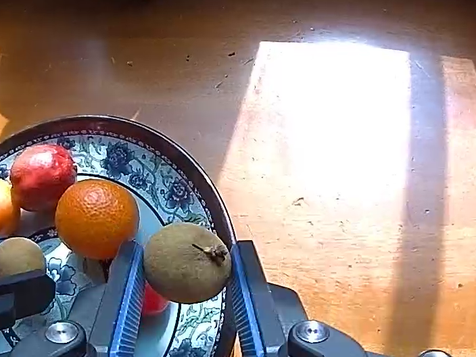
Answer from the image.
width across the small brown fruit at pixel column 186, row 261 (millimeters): 24
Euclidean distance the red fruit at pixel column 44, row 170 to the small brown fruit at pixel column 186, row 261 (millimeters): 101
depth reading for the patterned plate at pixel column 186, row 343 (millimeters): 150
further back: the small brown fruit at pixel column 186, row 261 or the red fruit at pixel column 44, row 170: red fruit
